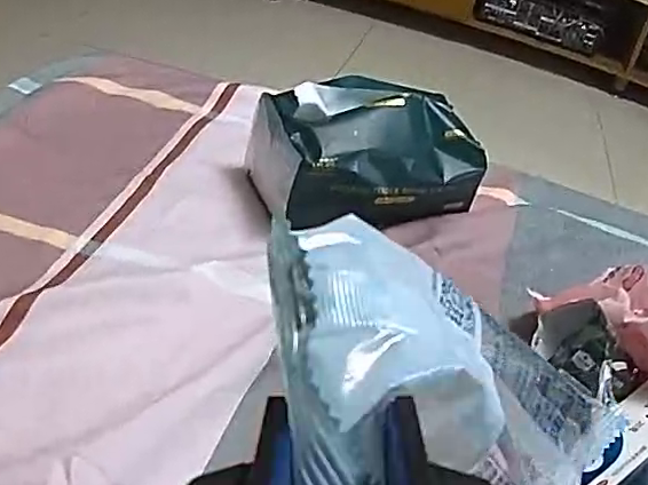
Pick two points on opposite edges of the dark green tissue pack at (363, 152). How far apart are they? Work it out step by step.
True size ~ 17.5 cm
Edge pixels: (249, 152), (483, 152)
Apparent size = 483 - 249 = 234 px
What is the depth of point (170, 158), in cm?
53.3
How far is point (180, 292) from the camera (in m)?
0.417
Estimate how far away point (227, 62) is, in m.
1.913
